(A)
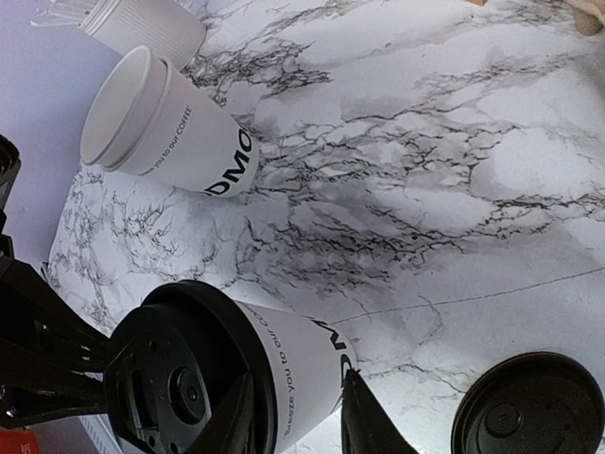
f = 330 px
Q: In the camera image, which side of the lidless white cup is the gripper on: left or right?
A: right
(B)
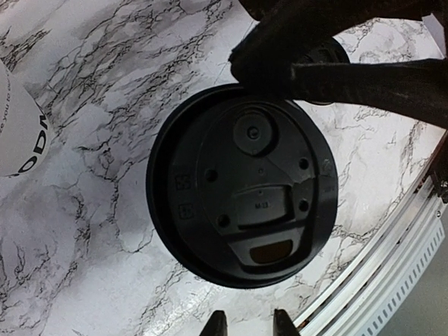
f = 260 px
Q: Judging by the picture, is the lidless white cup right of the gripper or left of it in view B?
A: left
